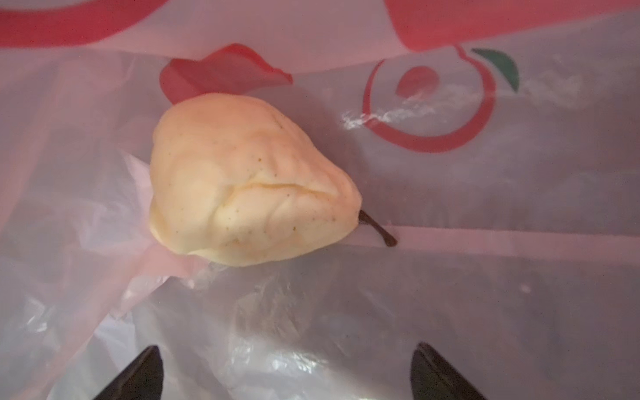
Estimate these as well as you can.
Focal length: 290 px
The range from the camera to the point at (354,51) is 5.8 in.
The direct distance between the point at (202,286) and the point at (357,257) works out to 3.4 in.
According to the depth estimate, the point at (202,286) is 6.2 in from the camera.
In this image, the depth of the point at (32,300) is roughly 7.6 in.
